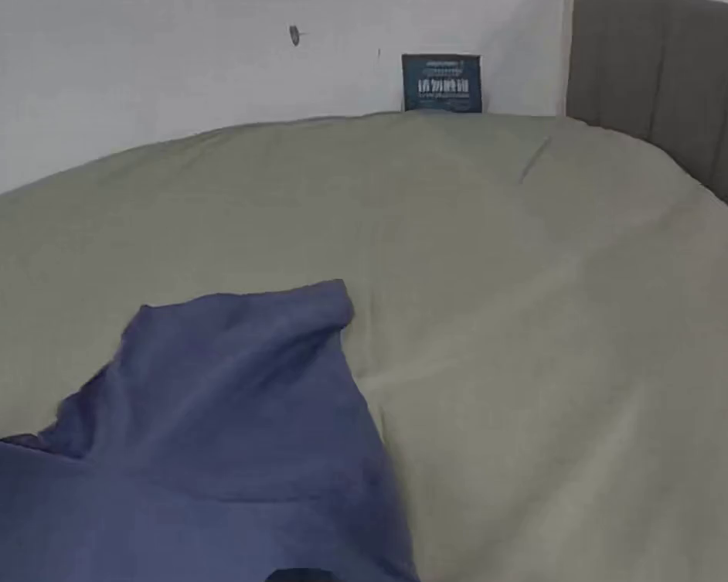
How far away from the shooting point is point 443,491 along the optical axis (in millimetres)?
205

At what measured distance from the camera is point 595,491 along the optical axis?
0.197 metres

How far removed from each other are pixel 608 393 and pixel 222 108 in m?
0.929

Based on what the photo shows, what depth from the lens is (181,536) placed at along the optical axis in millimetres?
166

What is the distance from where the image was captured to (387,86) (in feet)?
3.050

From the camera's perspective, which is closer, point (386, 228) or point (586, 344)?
point (586, 344)

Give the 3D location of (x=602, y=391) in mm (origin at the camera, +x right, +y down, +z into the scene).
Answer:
(152, 56, 248)

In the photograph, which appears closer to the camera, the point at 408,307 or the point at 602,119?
the point at 408,307

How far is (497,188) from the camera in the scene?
0.490 metres

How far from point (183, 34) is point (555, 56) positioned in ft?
2.677

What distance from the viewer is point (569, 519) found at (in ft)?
0.611

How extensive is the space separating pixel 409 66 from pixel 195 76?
1.503 ft

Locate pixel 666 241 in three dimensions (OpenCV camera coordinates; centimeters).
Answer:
(30.0, -6.3, 37.7)

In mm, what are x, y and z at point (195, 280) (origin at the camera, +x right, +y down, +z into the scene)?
(-148, -13, 370)

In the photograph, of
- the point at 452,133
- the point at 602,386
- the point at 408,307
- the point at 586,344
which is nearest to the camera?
the point at 602,386

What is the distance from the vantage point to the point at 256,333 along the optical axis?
0.263 metres

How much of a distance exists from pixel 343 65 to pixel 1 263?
75.9cm

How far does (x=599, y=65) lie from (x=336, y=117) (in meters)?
0.541

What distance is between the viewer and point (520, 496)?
0.199 meters

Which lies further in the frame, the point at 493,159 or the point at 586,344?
the point at 493,159

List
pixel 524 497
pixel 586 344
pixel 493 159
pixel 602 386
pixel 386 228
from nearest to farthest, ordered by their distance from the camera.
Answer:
pixel 524 497
pixel 602 386
pixel 586 344
pixel 386 228
pixel 493 159

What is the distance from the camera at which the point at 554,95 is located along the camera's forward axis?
3.138ft

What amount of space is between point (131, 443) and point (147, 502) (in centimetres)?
3.9
